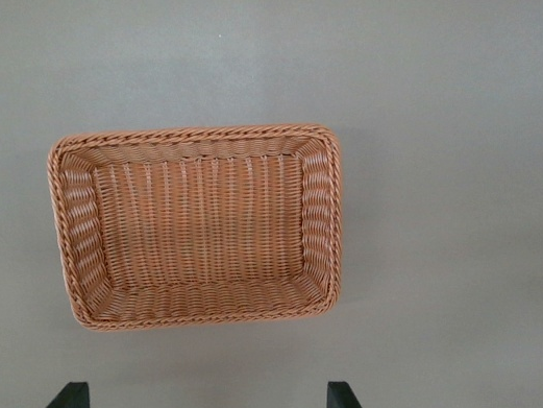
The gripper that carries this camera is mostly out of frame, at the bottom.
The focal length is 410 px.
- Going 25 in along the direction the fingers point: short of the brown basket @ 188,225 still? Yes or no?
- No.
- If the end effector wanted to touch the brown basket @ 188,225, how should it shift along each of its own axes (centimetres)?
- Go 5.3 cm to the left, 4.5 cm up and 38.7 cm forward.
